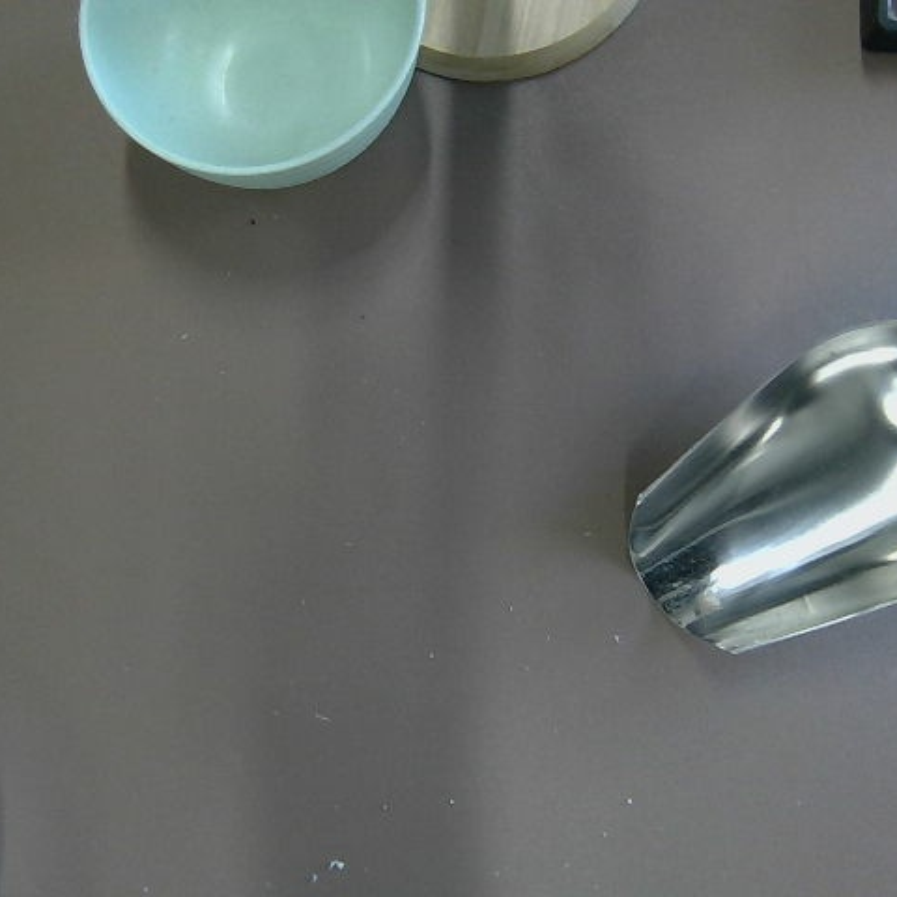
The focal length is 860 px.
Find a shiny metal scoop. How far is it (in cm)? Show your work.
Position in the image: (873, 475)
Opposite edges: (801, 357), (887, 602)
Size in the image = sqrt((887 - 801)^2 + (602 - 357)^2) = 260 px
True size: about 9.6 cm
Distance = focal length * true size / size in the image = 860 * 9.6 / 260 = 31.8 cm
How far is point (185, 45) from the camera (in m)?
0.369
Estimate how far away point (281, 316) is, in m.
0.371
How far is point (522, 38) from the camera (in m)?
0.369
